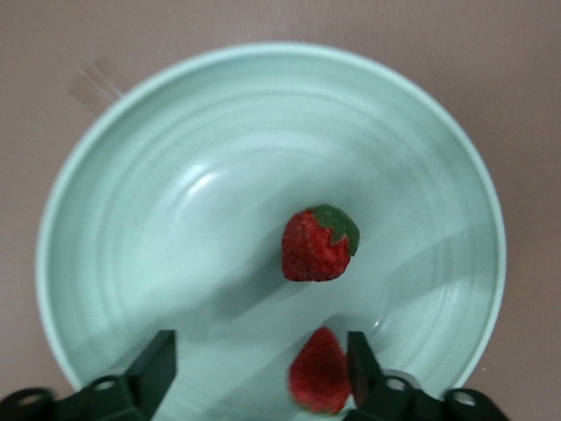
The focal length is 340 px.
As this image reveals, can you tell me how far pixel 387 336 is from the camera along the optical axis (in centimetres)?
17.4

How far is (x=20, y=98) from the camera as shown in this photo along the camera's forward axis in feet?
0.481

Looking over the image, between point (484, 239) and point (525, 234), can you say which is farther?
point (525, 234)

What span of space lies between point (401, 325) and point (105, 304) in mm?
143

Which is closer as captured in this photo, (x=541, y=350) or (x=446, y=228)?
(x=446, y=228)

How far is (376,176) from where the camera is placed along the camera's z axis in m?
0.157

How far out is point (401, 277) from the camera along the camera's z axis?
16.8 centimetres

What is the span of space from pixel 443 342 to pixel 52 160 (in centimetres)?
20.5

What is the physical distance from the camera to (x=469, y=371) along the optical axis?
160mm

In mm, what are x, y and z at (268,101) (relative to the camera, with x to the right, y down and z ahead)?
(-6, -47, 143)

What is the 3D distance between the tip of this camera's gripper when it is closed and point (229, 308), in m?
0.023

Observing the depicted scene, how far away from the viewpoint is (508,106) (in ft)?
0.531

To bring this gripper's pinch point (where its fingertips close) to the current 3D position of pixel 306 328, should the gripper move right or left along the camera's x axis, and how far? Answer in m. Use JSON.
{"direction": "right", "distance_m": 0.022}

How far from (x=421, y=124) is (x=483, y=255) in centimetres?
6.7

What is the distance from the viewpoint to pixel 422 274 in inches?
6.58

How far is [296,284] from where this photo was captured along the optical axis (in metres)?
0.166

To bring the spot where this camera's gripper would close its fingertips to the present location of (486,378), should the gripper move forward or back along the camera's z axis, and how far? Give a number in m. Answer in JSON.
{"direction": "forward", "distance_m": 0.029}

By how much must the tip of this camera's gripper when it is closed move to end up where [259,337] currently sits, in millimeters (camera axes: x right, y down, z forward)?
(-2, -1, 5)

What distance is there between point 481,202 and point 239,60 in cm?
11.7

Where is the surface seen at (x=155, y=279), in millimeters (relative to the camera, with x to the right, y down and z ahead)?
(-60, 31, 159)

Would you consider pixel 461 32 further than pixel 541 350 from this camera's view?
No

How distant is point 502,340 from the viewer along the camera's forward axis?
18.9 centimetres

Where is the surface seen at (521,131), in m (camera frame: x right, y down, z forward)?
(0.117, -0.041, 0.165)
